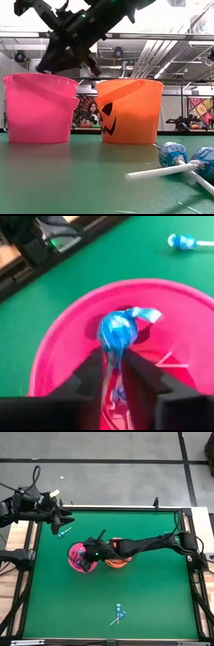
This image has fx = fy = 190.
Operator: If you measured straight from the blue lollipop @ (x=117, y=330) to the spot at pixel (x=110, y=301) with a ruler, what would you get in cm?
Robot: Approximately 5.5 centimeters
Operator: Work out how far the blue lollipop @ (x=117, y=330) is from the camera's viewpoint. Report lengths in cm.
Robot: Approximately 12.2 centimeters
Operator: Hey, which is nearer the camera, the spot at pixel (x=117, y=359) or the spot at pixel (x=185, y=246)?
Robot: The spot at pixel (x=117, y=359)
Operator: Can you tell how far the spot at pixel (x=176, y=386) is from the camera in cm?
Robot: Approximately 6.5 centimeters
